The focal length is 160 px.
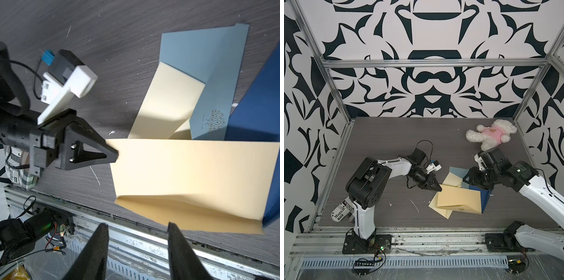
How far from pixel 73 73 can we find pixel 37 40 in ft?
0.98

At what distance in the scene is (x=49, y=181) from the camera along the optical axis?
46.4cm

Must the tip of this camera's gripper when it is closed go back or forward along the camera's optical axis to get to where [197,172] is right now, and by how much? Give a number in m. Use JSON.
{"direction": "forward", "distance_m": 0.114}

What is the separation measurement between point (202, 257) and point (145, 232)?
108 mm

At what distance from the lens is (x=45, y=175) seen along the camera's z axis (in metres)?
0.47

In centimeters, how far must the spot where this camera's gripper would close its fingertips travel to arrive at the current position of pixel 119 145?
15.0

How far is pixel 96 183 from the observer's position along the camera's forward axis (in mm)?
368

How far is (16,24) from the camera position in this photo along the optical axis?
40.3 cm

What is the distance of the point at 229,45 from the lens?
0.19 metres

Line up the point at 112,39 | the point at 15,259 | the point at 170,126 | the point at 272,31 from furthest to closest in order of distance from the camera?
the point at 15,259, the point at 112,39, the point at 170,126, the point at 272,31

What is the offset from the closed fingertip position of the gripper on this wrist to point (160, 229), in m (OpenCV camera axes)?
(0.039, 0.112, 0.209)

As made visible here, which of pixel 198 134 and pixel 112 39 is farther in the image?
pixel 112 39

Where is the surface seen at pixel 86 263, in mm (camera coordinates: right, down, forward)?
(-22, 47, 63)

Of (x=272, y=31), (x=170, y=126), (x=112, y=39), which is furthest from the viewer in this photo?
(x=112, y=39)

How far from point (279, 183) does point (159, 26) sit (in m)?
0.26

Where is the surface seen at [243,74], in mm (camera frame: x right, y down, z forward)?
(127, -75, 193)

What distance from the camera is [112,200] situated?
351 millimetres

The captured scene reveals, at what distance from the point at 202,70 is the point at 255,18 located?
71 millimetres

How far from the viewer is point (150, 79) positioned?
0.26m

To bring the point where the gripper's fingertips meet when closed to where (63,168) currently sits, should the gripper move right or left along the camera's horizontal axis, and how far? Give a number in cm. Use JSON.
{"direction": "left", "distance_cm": 11.0}

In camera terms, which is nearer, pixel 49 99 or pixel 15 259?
pixel 49 99

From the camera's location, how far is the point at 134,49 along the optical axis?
10.19 inches

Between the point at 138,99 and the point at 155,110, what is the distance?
0.04m

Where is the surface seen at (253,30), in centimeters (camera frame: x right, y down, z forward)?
(13.1, -11.8, 18.1)

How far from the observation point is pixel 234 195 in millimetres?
203

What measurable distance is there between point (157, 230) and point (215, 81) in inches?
10.57

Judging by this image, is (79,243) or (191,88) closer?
(191,88)
